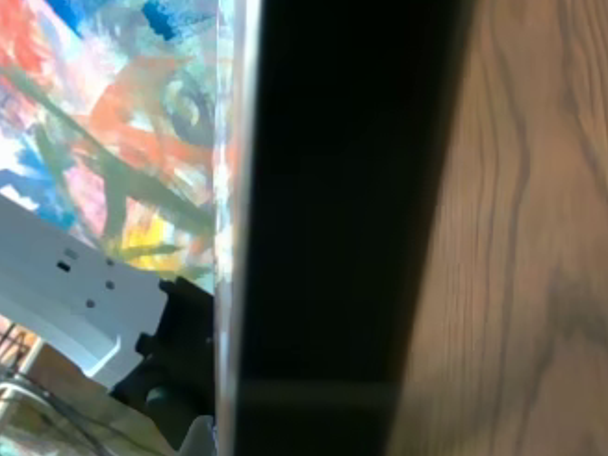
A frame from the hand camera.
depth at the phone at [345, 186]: 1.7 inches
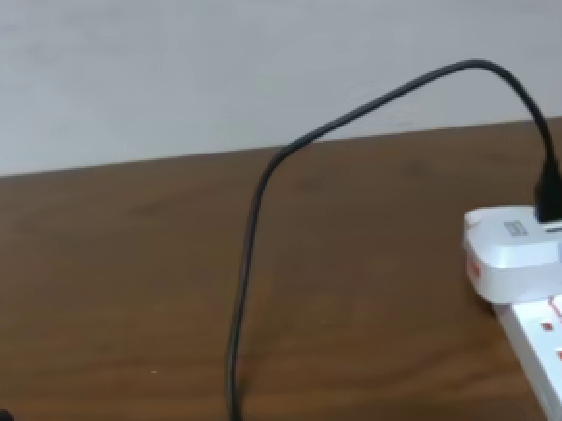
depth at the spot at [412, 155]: 22.1 inches
